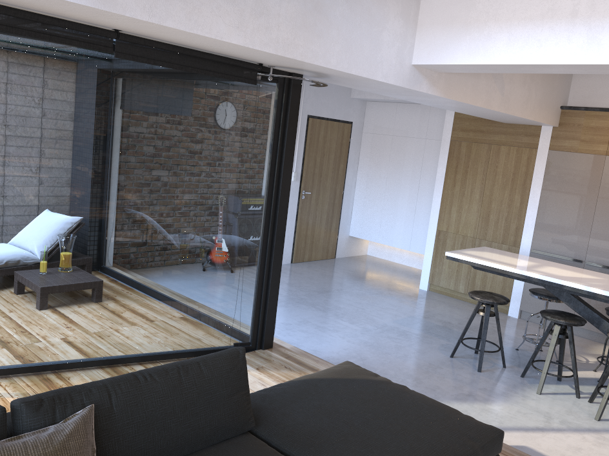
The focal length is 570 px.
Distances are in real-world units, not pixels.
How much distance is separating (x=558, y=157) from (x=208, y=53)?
4539 mm

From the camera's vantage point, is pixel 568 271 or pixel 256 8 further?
pixel 568 271

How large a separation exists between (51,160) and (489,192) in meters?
5.16

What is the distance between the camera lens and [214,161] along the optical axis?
12.8 feet

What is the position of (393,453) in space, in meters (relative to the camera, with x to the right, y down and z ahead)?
(0.37, 0.94, 2.37)

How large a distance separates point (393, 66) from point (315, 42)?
0.81 metres

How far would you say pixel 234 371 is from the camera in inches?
94.0

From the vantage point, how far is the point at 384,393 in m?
2.90

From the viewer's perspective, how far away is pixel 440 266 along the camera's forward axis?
7.44m

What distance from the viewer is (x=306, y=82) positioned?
780cm

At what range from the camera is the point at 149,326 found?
3.89 metres

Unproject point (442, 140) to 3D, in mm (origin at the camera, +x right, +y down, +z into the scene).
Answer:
(1775, -1129, 7346)

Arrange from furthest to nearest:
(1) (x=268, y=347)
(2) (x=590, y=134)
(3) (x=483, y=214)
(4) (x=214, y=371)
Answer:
(3) (x=483, y=214)
(2) (x=590, y=134)
(1) (x=268, y=347)
(4) (x=214, y=371)

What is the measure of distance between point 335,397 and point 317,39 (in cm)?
204

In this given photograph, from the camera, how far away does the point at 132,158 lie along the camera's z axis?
11.9 feet

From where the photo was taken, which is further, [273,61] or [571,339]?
[571,339]

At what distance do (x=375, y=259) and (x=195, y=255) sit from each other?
5.64 m

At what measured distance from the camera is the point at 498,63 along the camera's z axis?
12.1 feet

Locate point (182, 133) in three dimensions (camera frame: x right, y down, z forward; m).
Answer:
(-0.80, -0.62, 3.74)

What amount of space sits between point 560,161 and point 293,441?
5.17 meters

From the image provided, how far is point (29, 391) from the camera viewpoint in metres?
3.35

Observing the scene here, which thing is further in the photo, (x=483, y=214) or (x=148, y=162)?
(x=483, y=214)

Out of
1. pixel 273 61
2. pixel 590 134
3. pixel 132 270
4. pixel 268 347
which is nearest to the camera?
pixel 273 61
